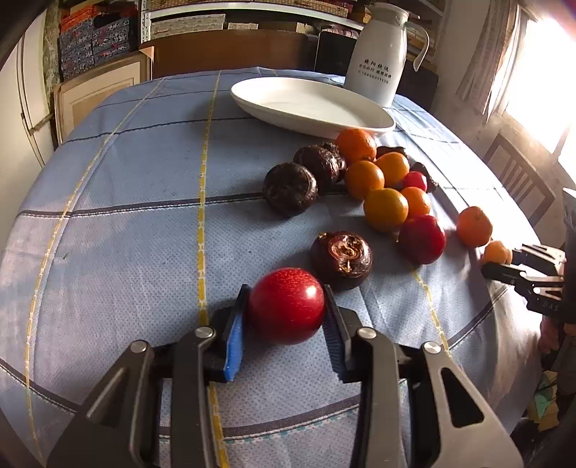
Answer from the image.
> Along the viewing direction, how far away is the spot at (243, 62)?
a. 88.5 cm b. 160.0 cm c. 289.1 cm d. 49.0 cm
a
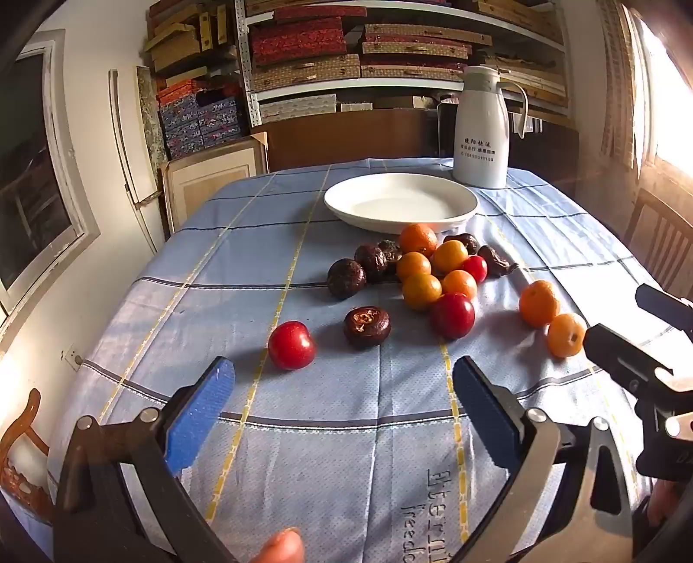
> Along the viewing direction, how far away is the spot at (127, 298)?
a. 20.8 cm b. 14.5 cm c. 10.2 cm d. 29.6 cm
d
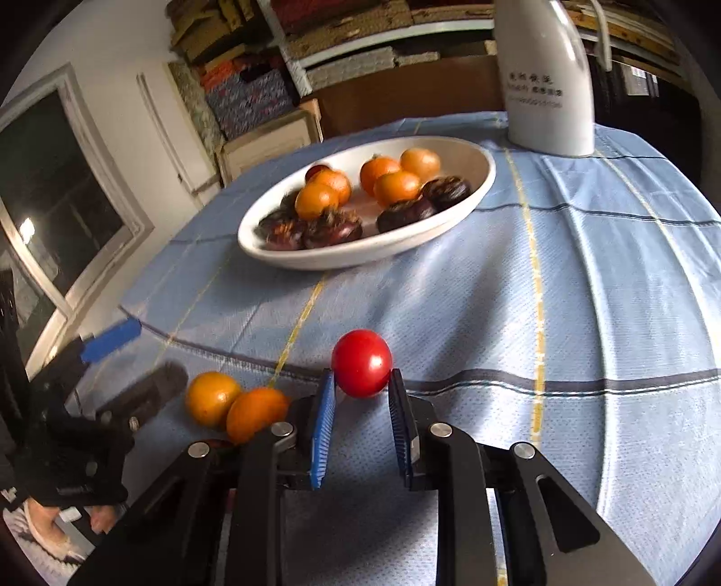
> Along the viewing direction, how far away is the spot at (505, 294)?
a. 29.9 cm b. 59.5 cm c. 15.0 cm
c
